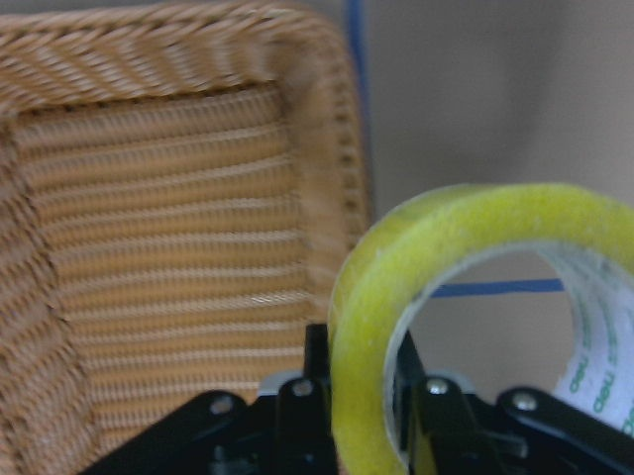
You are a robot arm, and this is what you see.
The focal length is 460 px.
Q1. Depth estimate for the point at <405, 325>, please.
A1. 12.2 centimeters.

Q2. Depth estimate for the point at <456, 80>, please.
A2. 28.5 centimeters.

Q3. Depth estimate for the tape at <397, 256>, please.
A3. 11.7 centimeters.

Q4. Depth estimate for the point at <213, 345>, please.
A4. 33.2 centimeters.

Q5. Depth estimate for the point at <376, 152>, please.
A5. 29.7 centimeters.

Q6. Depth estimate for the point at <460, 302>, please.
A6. 33.5 centimeters.

